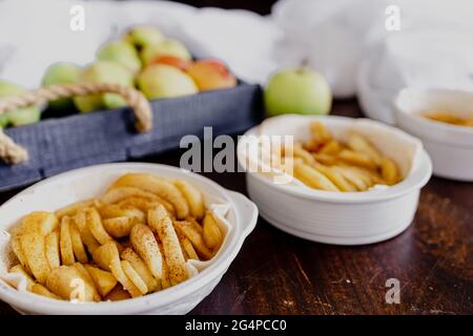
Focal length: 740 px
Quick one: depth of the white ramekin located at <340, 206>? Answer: 621 millimetres
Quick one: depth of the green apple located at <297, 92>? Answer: 814 millimetres
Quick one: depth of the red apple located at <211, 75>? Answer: 803 millimetres
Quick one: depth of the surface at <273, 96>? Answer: 817 millimetres
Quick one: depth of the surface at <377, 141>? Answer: 716 millimetres
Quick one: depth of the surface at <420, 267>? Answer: 623 millimetres
